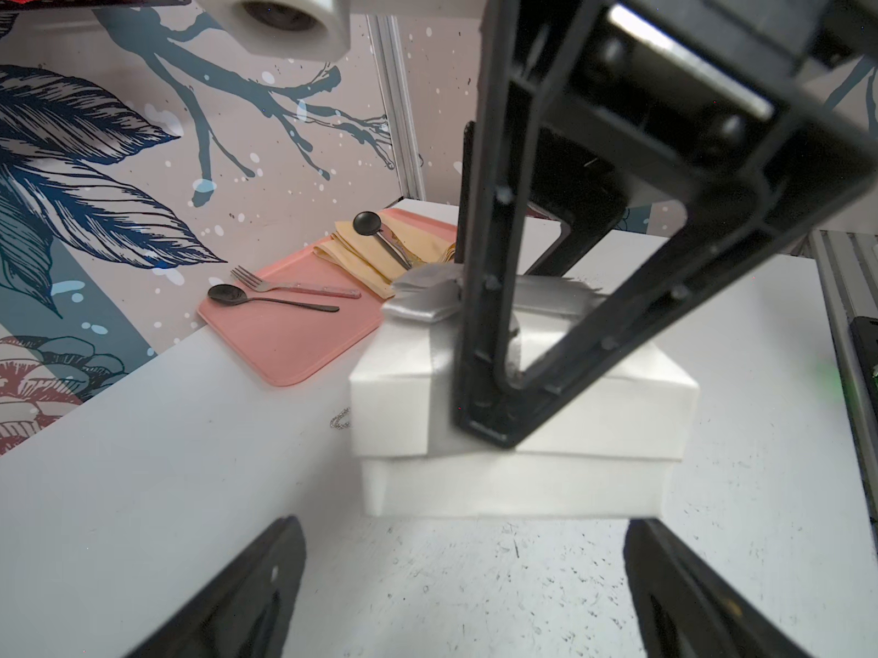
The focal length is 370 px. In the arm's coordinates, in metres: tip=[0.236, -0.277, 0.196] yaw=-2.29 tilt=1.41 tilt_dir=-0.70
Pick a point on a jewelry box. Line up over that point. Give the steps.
Jewelry box: at (395, 409)
Where the gripper would land: (463, 530)
Offset right in the picture ≈ -0.010 m
Offset up in the picture ≈ 0.003 m
Picture right, in the arm's axes = (cos(yaw), sin(yaw)) = (cos(-2.29), sin(-2.29)) = (-0.659, -0.752)
Picture up, in the arm's axes = (-sin(yaw), cos(yaw)) = (0.752, -0.659)
Move = offset right × picture right + offset up × picture up = -0.010 × (-0.659, -0.752) + 0.003 × (0.752, -0.659) = (0.009, 0.006) m
New position = tip + move = (0.236, -0.277) + (0.009, 0.006) = (0.245, -0.271) m
Distance to move = √(0.009² + 0.006²) = 0.011 m
Lined up to begin with (within 0.02 m)? 0.011 < 0.02, so yes
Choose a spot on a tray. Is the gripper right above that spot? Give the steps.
Tray: at (291, 335)
Where the gripper would land: (463, 530)
Offset right in the picture ≈ -0.243 m
Offset up in the picture ≈ 0.327 m
Picture right, in the arm's axes = (cos(yaw), sin(yaw)) = (cos(-2.29), sin(-2.29)) = (-0.659, -0.752)
Picture up, in the arm's axes = (-sin(yaw), cos(yaw)) = (0.752, -0.659)
Move = offset right × picture right + offset up × picture up = -0.243 × (-0.659, -0.752) + 0.327 × (0.752, -0.659) = (0.406, -0.033) m
New position = tip + move = (0.236, -0.277) + (0.406, -0.033) = (0.642, -0.310) m
Distance to move = √(0.406² + (-0.033)²) = 0.407 m
Lined up (within 0.02 m)? 0.407 ≥ 0.02, so no
